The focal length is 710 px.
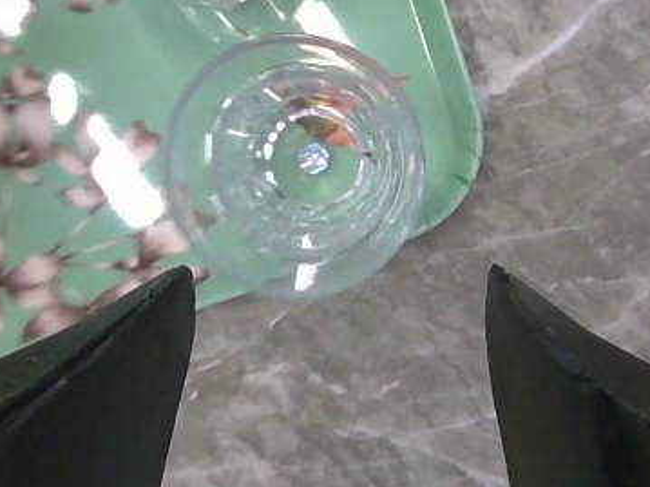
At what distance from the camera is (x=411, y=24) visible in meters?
0.30

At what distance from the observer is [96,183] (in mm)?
321

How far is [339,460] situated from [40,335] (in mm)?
148

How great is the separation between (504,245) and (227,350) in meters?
0.13

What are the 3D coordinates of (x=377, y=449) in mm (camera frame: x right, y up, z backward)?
(24, -94, -332)

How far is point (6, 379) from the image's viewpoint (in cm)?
9.0

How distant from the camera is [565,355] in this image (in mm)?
95

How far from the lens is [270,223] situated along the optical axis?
0.32m

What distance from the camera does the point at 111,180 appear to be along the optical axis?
0.32m

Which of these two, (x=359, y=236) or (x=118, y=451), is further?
(x=359, y=236)

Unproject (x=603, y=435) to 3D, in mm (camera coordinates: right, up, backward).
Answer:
(29, -20, -74)

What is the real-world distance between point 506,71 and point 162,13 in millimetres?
153

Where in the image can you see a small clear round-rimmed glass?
(296, 163)

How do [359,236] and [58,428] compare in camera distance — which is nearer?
[58,428]

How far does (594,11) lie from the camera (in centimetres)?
29.8

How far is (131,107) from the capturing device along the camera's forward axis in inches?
12.43

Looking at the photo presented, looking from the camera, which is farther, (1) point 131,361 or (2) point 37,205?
(2) point 37,205

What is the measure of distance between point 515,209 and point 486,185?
0.65 inches
